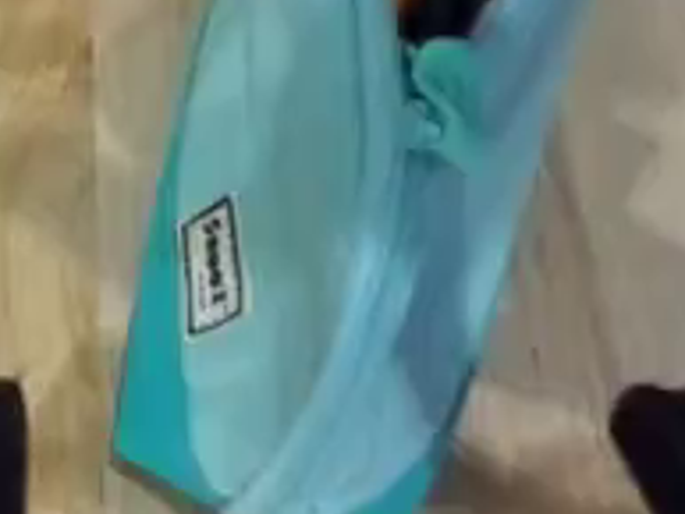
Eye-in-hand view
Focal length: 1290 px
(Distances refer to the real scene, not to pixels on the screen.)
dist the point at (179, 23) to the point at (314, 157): 136 mm
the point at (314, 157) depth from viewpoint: 290 mm
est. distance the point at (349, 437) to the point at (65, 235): 118 mm
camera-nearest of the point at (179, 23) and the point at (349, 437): the point at (349, 437)
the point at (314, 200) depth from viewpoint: 286 mm
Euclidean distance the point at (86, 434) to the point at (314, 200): 92 mm
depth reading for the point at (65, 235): 359 mm
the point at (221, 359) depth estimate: 297 mm
